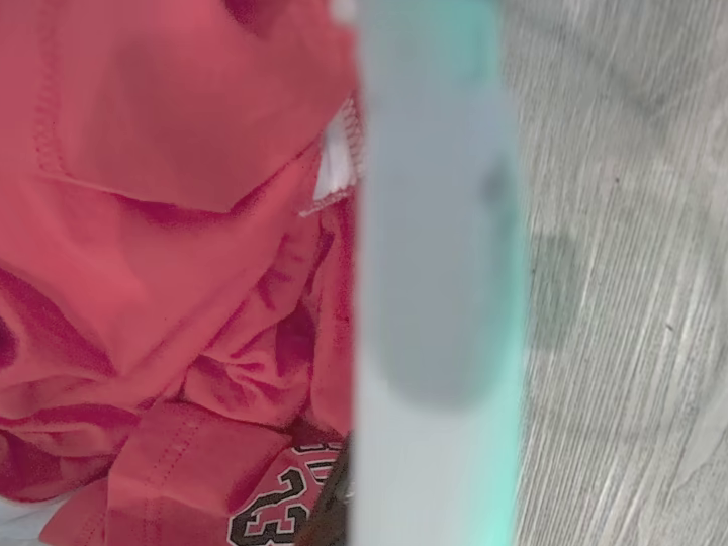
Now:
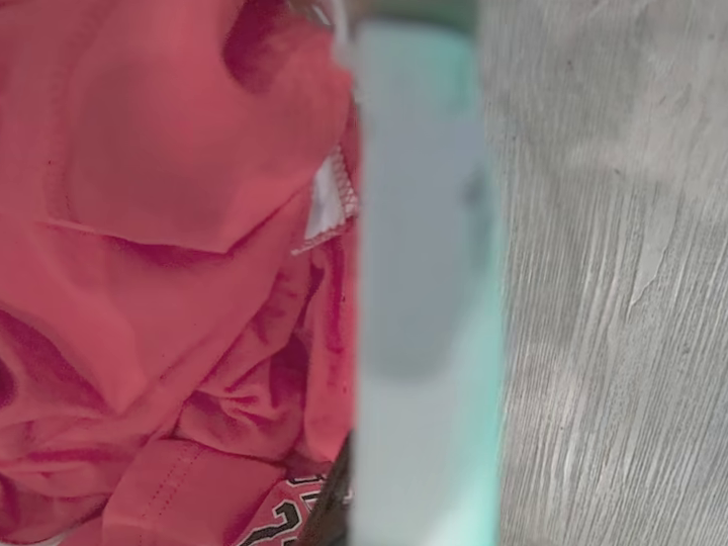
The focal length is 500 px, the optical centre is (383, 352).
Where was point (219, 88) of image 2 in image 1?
moved
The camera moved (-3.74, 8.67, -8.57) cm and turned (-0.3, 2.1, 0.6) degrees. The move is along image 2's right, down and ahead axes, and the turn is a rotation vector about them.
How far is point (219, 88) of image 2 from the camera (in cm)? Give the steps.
Match in image 1: it moved, so can't triangulate
Depth by eye ≈ 10.2 cm
